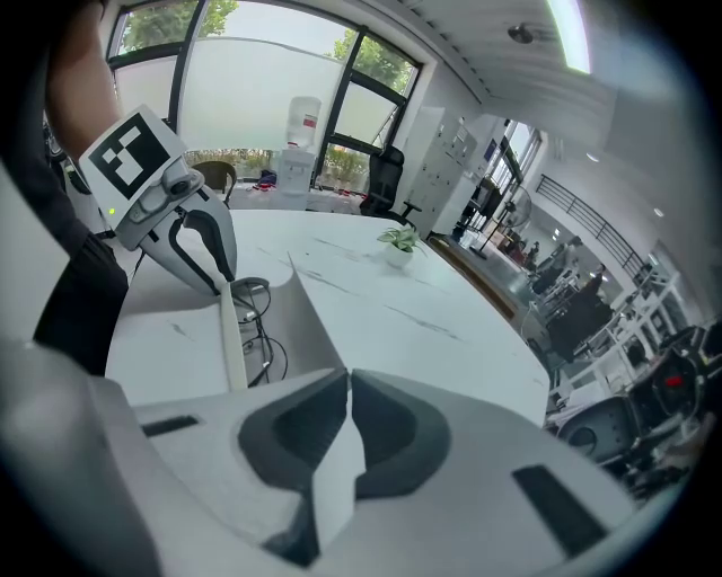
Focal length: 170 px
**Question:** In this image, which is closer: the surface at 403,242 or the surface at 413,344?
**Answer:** the surface at 413,344

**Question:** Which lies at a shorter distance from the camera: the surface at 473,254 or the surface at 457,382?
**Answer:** the surface at 457,382

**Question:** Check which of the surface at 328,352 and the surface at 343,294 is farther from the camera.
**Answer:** the surface at 343,294

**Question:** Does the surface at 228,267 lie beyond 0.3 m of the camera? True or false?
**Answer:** false

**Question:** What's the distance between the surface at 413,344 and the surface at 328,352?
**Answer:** 0.116 m

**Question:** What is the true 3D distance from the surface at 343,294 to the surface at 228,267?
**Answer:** 0.156 m

